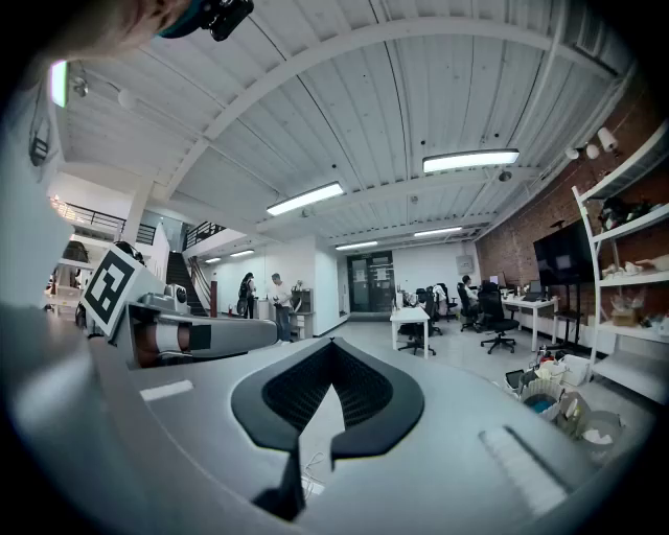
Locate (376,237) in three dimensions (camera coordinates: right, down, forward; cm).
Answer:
(119.8, -69.0, 432.6)

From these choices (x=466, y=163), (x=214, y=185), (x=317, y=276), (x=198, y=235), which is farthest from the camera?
(x=198, y=235)

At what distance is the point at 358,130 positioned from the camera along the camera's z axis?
53.98 inches

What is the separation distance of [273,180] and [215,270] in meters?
5.945

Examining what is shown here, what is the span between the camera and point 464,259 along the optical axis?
14.291 feet

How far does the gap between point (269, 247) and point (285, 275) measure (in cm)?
119.3

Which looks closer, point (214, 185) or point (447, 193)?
point (214, 185)

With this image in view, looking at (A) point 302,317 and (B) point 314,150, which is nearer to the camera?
(B) point 314,150

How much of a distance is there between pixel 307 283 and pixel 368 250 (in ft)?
8.750

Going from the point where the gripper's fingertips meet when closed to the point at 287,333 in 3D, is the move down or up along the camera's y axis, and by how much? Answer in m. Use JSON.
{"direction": "down", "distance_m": 1.631}

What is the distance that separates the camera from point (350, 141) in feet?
5.004

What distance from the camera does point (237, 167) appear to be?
1716 millimetres

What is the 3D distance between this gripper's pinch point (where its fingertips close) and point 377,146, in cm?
213.1

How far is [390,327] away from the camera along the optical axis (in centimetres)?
436.2

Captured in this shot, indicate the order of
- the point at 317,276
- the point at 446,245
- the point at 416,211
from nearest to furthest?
the point at 416,211 → the point at 317,276 → the point at 446,245

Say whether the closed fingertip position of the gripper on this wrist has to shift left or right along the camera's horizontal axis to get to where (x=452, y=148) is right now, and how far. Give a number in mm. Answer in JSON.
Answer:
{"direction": "right", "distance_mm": 1505}

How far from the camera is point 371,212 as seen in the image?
3283mm

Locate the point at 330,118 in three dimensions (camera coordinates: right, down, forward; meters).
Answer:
(-0.035, -1.414, 1.229)

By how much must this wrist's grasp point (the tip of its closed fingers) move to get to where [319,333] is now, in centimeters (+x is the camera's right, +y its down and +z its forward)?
(-38.5, 181.3, 374.9)

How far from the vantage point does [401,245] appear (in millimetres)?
5155

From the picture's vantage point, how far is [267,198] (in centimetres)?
251.9

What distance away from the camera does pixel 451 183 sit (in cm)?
188.1

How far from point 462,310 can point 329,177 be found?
4.154 metres

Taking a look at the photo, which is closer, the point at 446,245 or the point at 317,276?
the point at 317,276

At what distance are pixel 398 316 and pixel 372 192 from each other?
209.2cm

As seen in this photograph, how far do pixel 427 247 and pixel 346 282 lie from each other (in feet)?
10.580

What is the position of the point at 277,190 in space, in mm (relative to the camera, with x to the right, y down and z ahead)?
(-907, -1140, 2303)
